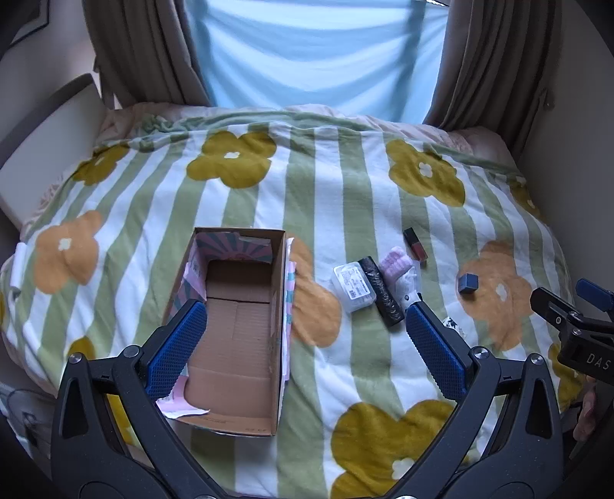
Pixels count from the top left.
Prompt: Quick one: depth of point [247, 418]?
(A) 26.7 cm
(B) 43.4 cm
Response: (A) 26.7 cm

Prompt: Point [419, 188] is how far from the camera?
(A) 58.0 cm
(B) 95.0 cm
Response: (A) 58.0 cm

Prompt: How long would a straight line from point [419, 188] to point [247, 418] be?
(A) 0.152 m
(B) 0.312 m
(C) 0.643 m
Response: (C) 0.643 m

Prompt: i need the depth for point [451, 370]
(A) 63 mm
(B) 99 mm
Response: (A) 63 mm

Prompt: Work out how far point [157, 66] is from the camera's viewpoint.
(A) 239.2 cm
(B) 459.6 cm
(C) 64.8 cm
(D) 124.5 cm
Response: (C) 64.8 cm

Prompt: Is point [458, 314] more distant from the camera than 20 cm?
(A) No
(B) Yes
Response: (B) Yes

